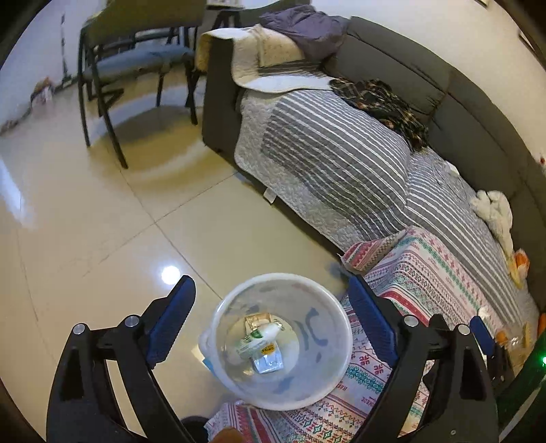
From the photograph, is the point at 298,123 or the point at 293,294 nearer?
the point at 293,294

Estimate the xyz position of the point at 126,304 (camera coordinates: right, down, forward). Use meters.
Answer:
(-0.407, 0.228, 0.445)

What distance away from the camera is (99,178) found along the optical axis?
0.64m

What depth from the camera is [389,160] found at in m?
0.44

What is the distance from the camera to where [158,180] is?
707mm

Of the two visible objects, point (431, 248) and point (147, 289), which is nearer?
point (431, 248)

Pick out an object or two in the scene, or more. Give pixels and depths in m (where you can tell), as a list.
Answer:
- patterned cloth [426,273]: 0.330 m
- floor tiles [102,222]: 0.552 m
- silver wrapper [270,363]: 0.323 m
- tan packet [256,320]
- bin [343,344]: 0.243 m
- small white bottle [259,339]

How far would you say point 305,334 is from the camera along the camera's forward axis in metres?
0.34

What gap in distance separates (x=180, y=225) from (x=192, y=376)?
17.88 inches

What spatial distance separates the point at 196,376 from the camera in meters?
0.40

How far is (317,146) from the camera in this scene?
0.51m

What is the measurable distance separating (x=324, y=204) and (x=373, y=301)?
1.687 ft

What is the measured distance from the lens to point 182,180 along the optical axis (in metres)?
0.73

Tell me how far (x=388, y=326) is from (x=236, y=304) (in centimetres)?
24.9

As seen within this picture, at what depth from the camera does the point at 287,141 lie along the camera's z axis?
1.819 feet

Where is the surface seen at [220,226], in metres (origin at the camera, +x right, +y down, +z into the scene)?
(-0.169, 0.014, 0.663)

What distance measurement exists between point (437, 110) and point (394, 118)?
33.5 cm

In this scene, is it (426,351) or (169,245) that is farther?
(169,245)
